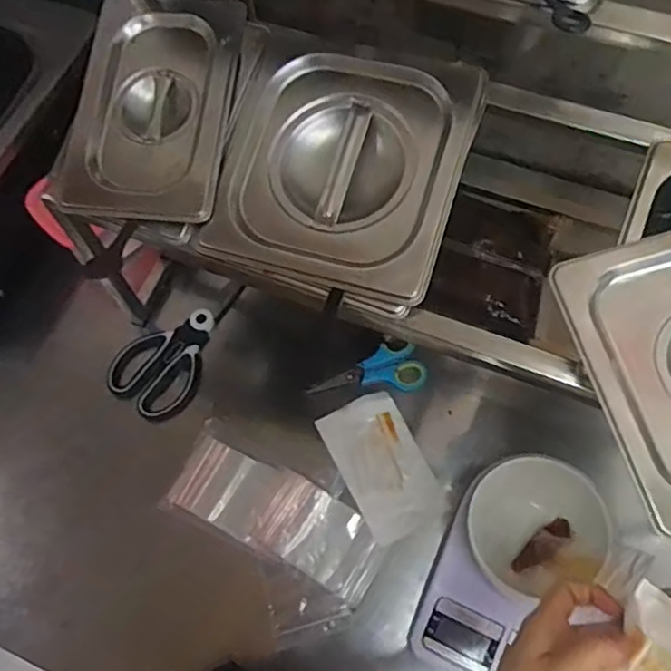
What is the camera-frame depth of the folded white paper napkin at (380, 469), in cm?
59.4
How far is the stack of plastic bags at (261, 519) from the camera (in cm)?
58.0
